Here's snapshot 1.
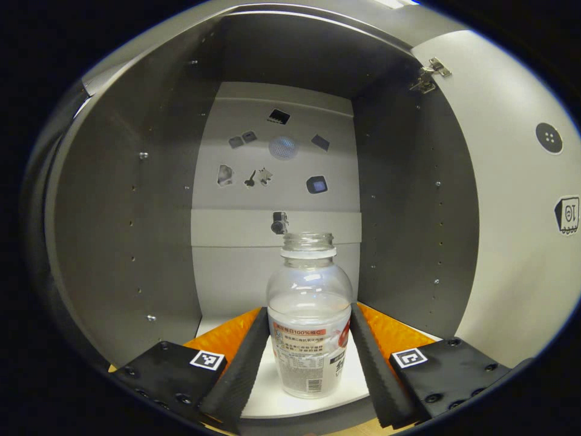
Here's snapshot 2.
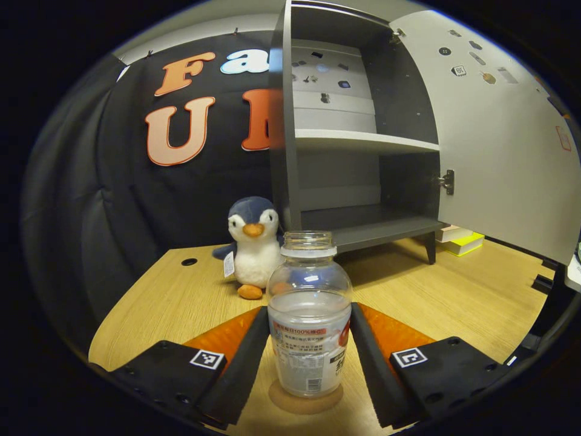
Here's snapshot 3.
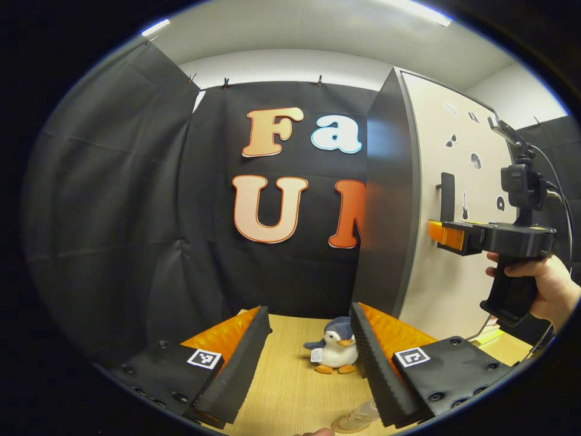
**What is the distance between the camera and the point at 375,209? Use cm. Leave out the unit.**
52.6

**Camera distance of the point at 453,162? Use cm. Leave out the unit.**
27.3

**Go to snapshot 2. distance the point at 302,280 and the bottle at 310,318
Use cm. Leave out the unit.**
2.8

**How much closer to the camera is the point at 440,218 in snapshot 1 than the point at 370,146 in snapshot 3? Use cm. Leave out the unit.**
40.5

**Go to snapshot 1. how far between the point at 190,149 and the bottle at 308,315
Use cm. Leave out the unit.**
32.6

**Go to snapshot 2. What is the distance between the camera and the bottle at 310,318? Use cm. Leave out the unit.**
10.2

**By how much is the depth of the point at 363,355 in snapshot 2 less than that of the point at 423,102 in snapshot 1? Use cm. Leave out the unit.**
13.2

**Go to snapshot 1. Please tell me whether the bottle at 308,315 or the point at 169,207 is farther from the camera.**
point at 169,207

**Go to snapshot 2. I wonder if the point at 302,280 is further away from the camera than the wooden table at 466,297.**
No.

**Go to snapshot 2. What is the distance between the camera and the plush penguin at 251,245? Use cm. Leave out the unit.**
37.3

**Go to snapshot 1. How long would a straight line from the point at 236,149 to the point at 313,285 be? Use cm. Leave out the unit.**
34.0

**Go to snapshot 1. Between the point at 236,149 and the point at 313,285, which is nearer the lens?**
point at 313,285

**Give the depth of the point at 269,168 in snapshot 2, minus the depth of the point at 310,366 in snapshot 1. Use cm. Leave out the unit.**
57.7

